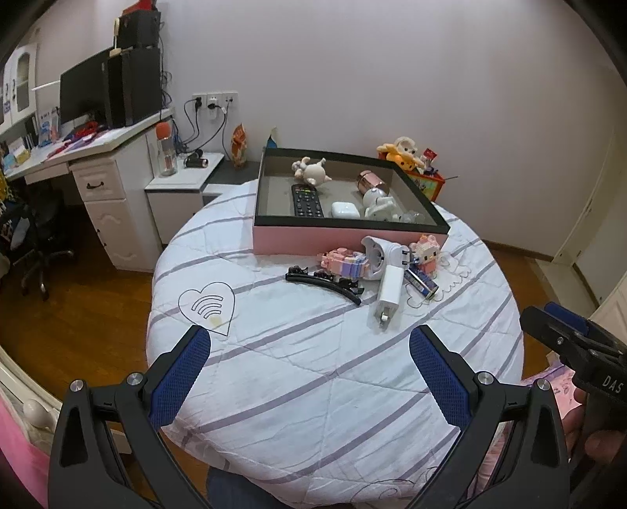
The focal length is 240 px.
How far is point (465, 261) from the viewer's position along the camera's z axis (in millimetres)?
350

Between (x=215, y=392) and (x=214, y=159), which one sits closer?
(x=215, y=392)

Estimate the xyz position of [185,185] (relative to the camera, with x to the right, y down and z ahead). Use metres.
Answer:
(-0.533, -0.317, 0.929)

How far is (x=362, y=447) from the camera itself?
15.6cm

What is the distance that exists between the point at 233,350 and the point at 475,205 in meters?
1.814

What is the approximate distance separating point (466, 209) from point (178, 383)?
1.847 m

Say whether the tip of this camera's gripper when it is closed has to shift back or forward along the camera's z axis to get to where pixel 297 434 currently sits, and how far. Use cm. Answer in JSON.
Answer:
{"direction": "forward", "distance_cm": 3.2}

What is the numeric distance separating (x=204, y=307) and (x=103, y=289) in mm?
1238

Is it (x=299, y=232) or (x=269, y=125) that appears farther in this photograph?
(x=269, y=125)

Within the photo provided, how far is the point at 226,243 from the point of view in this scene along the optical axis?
1.014 ft

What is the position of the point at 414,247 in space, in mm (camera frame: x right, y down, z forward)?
(145, -14, 308)

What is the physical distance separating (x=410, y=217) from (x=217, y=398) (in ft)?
1.141

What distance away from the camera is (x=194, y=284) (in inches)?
10.07

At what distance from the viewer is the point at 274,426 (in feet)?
0.542

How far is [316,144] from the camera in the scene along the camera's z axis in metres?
1.181

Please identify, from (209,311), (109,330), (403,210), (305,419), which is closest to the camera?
(305,419)

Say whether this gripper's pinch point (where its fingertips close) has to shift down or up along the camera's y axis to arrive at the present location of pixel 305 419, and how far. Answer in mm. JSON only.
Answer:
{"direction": "down", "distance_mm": 104}

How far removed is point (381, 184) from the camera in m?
0.399

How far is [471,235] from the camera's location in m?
0.413

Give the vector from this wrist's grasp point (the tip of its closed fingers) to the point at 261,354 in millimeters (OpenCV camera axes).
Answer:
(-43, 57, 82)

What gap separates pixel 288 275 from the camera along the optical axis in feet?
0.914

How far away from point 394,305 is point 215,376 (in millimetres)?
191

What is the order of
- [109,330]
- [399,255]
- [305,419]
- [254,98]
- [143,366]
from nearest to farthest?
[305,419]
[399,255]
[143,366]
[109,330]
[254,98]

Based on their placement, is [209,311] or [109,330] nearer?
[209,311]

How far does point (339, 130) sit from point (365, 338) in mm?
1159

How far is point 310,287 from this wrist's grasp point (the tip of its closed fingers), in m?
0.148

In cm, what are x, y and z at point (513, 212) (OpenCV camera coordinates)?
(168.2, -37.0, 141.5)
